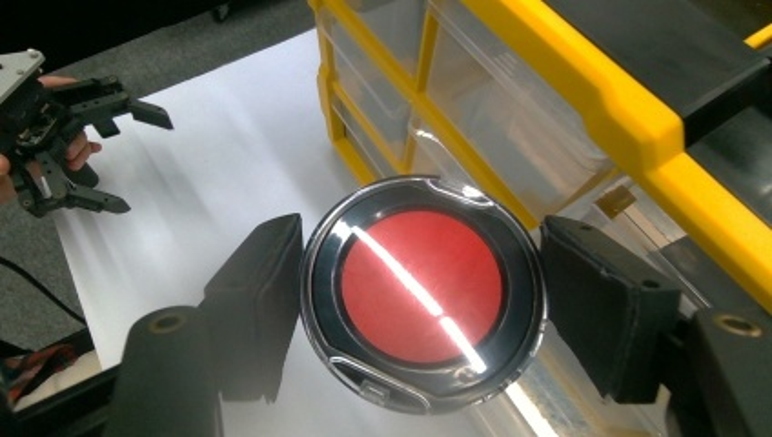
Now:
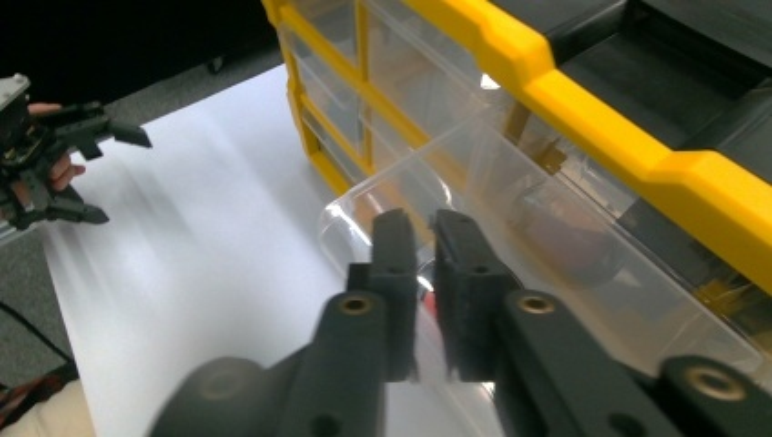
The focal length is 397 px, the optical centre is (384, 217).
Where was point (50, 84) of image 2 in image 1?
[44, 24]
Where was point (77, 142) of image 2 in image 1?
[94, 120]
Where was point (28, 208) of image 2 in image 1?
[45, 195]
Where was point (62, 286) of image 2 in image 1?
[79, 267]
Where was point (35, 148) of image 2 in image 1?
[50, 128]
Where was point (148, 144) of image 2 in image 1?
[169, 126]
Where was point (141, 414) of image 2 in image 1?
hidden
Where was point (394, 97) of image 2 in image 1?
[454, 117]
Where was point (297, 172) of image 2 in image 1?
[320, 156]
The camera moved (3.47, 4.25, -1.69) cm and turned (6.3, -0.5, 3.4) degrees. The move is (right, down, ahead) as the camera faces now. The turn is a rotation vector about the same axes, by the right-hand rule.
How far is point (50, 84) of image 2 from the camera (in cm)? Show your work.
Same point in image 1: (44, 24)
Lens distortion: small
Without the rotation = (44, 24) rotated by (-6.3, 0.5, -3.4) degrees = (55, 96)
Shift in y = 96 - 84 = 12 px
Pixels from centre = 96 - 217 = -121 px
Depth = (focal length * move down - pixels from centre * move ahead) / shift = (397 * 4.25 - (-121) * (-1.69)) / 12 = (1687.25 - 204.49) / 12 = 1482.76 / 12 = 123.6 cm
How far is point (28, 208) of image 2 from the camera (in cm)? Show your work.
Same point in image 1: (45, 195)
Lens distortion: small
Without the rotation = (45, 195) rotated by (-6.3, 0.5, -3.4) degrees = (51, 259)
Shift in y = 259 - 208 = 51 px
Pixels from centre = 259 - 217 = 42 px
Depth = (focal length * move down - pixels from centre * move ahead) / shift = (397 * 4.25 - 42 * (-1.69)) / 51 = (1687.25 - (-70.98)) / 51 = 1758.23 / 51 = 34.5 cm
